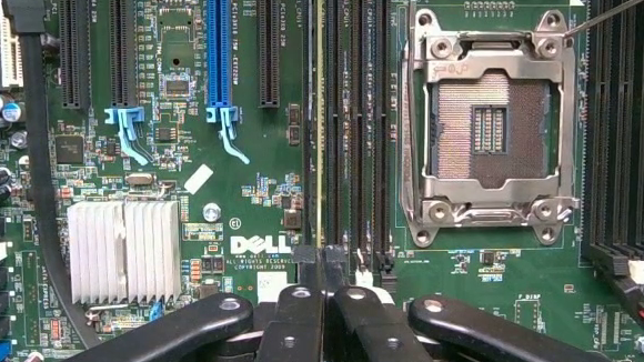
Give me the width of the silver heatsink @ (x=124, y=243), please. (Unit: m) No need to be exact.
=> About 0.05 metres.
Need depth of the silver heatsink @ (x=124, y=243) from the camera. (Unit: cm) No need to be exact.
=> About 19 centimetres.
